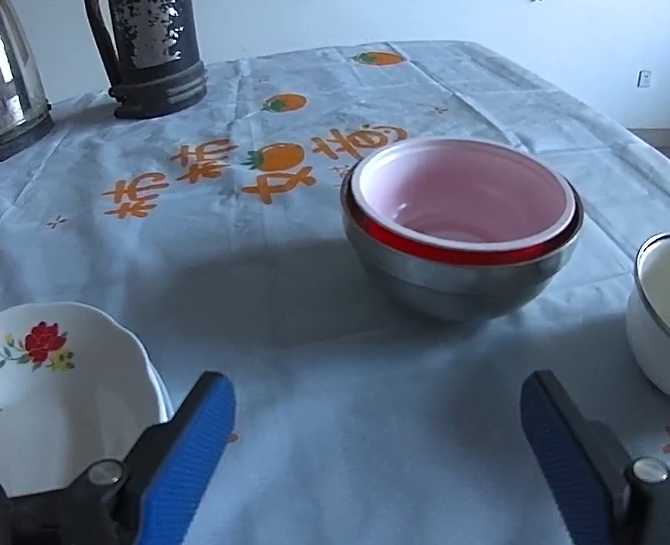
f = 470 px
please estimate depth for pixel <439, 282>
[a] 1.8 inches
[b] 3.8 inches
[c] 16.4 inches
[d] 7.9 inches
[d] 7.9 inches
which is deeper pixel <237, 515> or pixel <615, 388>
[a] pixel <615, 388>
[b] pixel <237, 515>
[a] pixel <615, 388>
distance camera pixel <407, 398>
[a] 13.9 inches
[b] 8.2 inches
[b] 8.2 inches
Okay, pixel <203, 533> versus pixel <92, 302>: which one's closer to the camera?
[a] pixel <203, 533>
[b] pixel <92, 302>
[a] pixel <203, 533>
